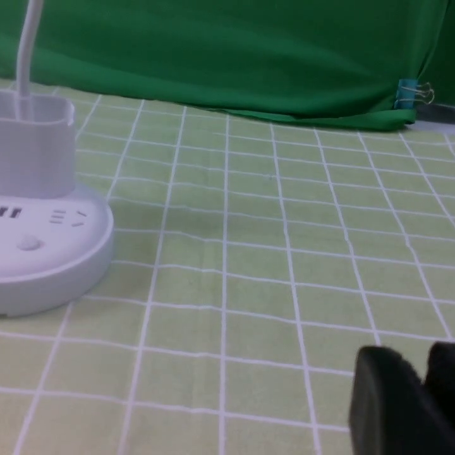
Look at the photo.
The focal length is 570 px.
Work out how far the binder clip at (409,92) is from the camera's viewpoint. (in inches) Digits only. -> 25.6
